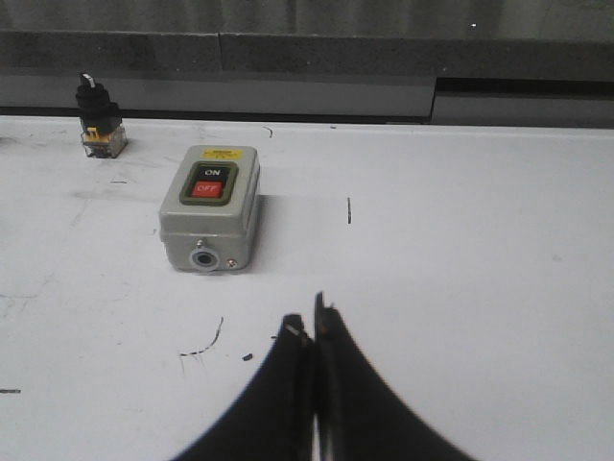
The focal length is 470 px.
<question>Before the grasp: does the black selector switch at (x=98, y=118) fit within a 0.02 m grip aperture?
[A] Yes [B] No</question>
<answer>[B] No</answer>
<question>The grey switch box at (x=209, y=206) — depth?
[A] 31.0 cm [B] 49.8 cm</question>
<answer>[A] 31.0 cm</answer>
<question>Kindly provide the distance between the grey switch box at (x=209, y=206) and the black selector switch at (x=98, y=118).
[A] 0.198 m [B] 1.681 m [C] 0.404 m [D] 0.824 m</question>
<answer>[A] 0.198 m</answer>
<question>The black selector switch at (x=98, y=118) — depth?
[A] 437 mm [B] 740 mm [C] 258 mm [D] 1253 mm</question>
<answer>[A] 437 mm</answer>
